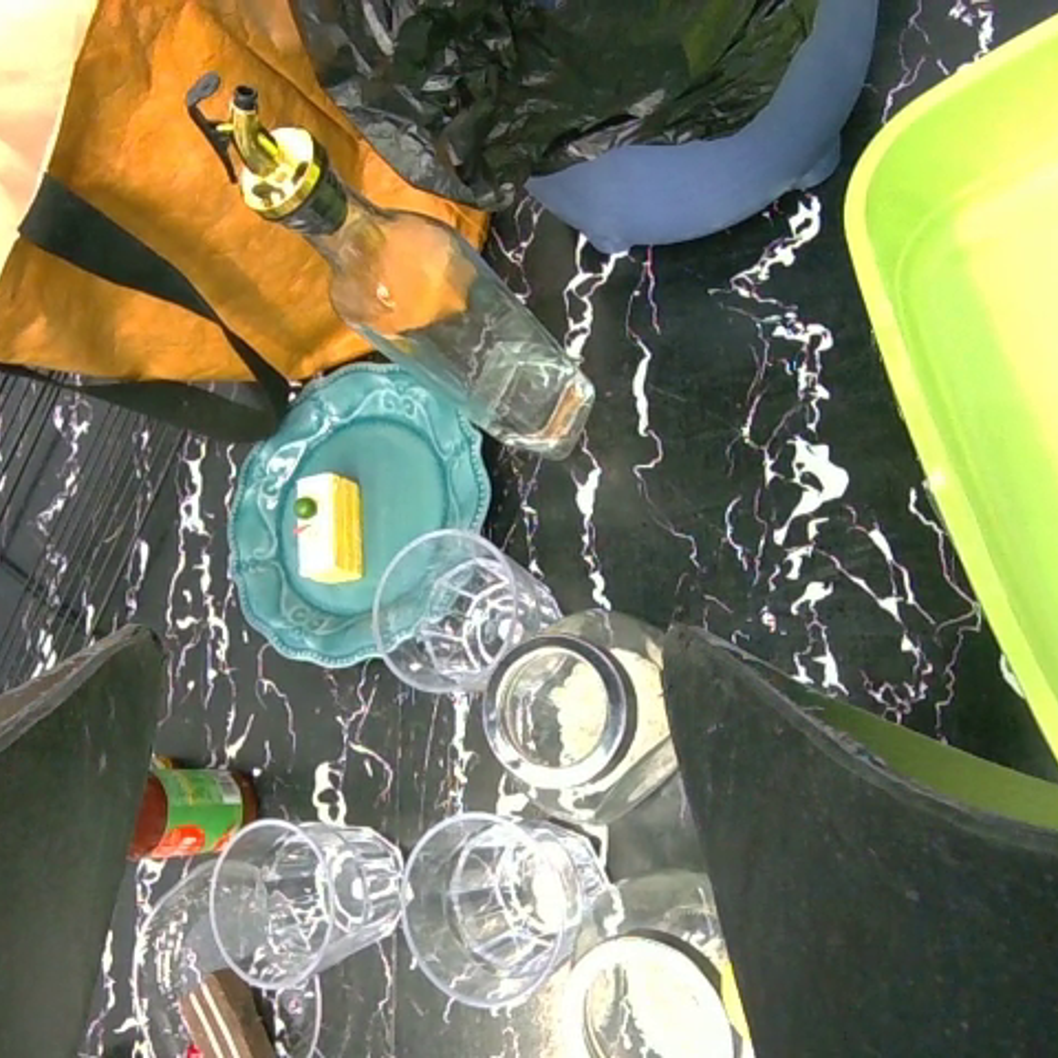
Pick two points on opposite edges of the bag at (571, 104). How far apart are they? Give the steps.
Actual span ~ 18.6 cm
Edge pixels: (340, 104), (763, 104)
Span in the image = 763 - 340 = 423 px
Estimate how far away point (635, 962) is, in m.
0.343
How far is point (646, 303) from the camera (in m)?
0.520
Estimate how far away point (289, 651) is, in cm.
56.4
